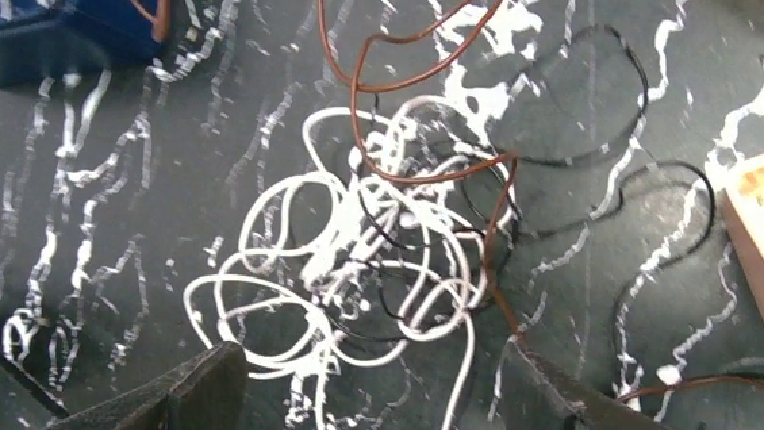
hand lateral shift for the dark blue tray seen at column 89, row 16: 5.4 inches to the left
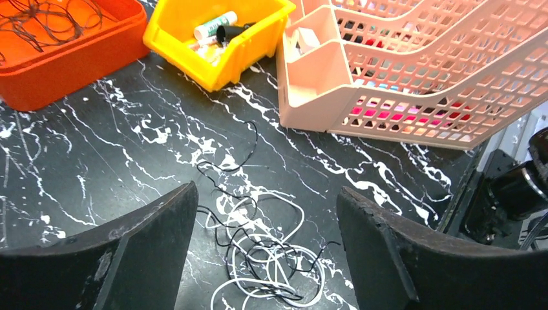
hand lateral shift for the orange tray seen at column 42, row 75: 9.2 inches to the left
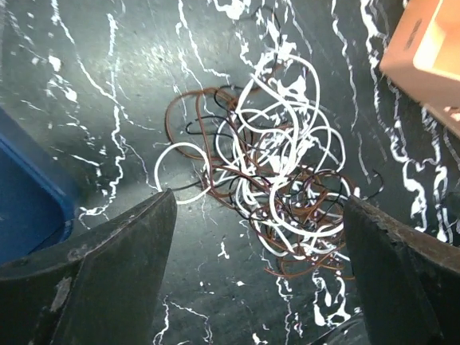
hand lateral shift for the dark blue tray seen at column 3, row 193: 6.3 inches to the left
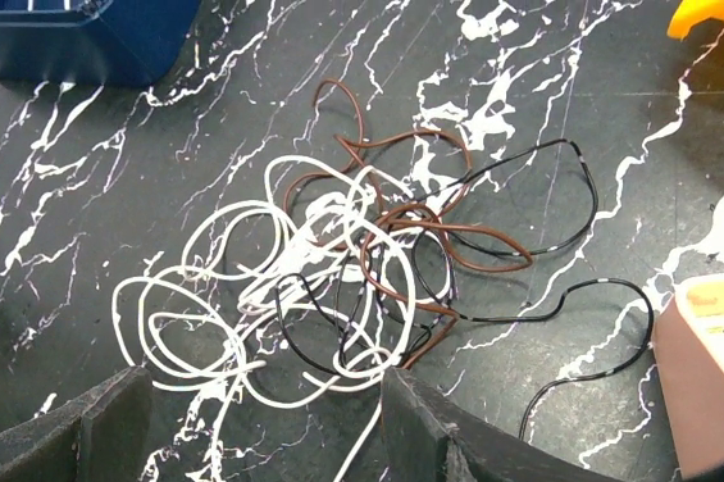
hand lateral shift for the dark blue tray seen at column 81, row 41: 4.1 inches to the left
